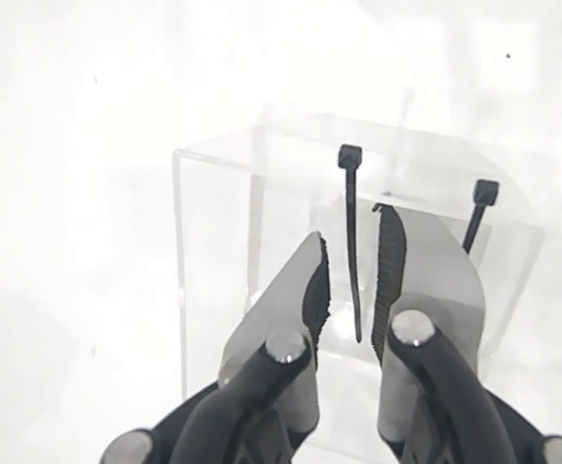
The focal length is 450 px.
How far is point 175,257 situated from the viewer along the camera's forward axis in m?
0.182

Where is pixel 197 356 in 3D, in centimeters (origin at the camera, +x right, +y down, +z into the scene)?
(-3.4, 5.7, 20.1)

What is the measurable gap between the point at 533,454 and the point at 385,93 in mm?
102

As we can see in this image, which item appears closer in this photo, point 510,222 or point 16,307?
point 510,222

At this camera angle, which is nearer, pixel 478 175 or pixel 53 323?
pixel 478 175

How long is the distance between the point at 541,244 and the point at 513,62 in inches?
2.28

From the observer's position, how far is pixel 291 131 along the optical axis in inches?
5.53

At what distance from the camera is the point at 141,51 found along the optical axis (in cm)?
15.0

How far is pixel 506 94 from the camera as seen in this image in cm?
11.1

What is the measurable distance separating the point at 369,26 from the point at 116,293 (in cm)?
15.6

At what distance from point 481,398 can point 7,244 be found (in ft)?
0.709

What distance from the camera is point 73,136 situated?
0.175 m

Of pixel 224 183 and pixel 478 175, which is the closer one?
pixel 478 175

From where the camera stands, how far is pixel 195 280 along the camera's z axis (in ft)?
0.600

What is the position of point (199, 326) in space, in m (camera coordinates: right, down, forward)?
(-0.032, 0.042, 0.193)

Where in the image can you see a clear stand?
(217,255)

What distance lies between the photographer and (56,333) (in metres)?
0.231

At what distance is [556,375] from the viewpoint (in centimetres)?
13.9
